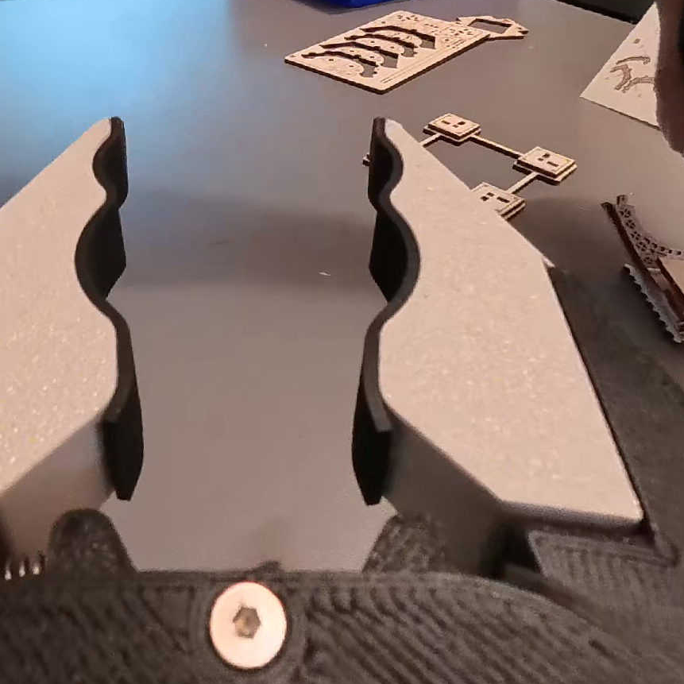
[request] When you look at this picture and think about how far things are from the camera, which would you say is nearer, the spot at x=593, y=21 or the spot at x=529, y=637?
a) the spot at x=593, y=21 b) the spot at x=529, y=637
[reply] b
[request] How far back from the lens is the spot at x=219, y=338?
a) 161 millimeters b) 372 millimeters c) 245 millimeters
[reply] c
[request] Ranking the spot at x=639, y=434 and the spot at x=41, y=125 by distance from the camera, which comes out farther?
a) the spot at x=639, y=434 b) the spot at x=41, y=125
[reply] b
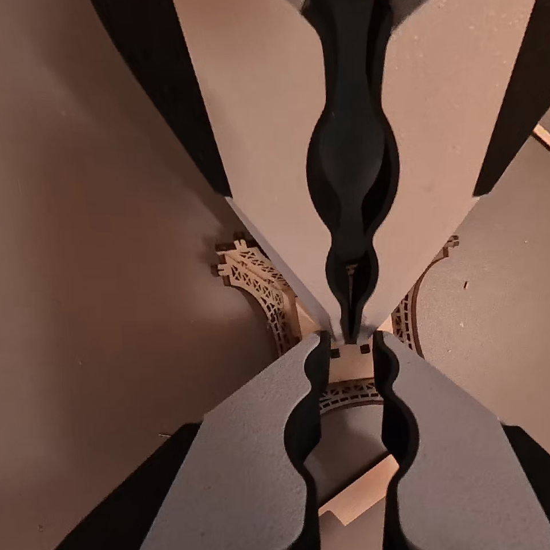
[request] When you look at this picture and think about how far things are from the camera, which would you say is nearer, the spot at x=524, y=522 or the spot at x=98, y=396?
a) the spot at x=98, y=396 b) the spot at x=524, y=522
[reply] b
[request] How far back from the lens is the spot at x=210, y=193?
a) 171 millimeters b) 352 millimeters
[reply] a
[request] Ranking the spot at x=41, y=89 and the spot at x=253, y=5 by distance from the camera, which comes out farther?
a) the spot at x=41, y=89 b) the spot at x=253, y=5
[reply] a
